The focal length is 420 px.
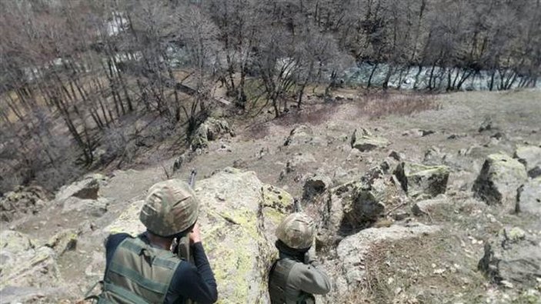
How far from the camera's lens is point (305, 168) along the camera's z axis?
16578 millimetres

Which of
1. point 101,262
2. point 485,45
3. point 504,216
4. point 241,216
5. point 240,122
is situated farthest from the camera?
point 485,45

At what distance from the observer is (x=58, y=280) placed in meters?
8.18

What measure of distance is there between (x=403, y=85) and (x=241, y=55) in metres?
16.2

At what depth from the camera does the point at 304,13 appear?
45.8 m

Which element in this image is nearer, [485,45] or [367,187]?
[367,187]

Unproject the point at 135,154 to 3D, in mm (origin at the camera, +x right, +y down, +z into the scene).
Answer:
(-10405, 178, 32406)

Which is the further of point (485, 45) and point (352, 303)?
point (485, 45)

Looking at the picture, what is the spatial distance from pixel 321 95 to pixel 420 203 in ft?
98.8

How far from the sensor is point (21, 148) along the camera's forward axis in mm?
34625

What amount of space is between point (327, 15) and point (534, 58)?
843 inches

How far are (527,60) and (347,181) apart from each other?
33226 millimetres

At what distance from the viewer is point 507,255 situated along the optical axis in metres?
6.28

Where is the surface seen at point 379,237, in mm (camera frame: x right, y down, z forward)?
(1960, 1543, 7578)

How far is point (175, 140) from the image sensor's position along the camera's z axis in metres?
33.1

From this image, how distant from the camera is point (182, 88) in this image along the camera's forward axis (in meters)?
38.4

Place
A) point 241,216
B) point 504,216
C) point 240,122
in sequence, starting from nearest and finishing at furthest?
point 241,216
point 504,216
point 240,122

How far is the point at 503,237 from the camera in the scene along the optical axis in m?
6.63

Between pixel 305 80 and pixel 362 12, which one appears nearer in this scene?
pixel 305 80

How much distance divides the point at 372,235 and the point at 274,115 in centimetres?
2736

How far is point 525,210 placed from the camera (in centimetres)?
787

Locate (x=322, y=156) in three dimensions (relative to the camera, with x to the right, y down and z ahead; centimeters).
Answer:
(225, 20, 1828)

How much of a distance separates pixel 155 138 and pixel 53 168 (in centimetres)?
772
